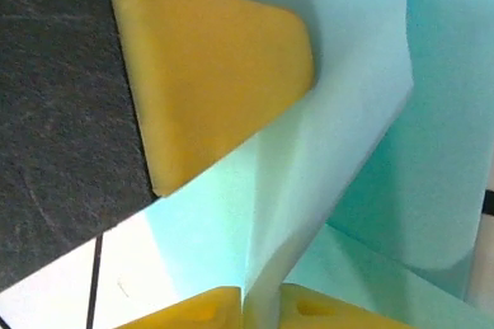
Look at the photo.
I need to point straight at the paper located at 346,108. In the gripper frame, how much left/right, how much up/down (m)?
Right: 0.017 meters; up: 0.032 meters
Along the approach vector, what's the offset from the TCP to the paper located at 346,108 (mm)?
20 millimeters
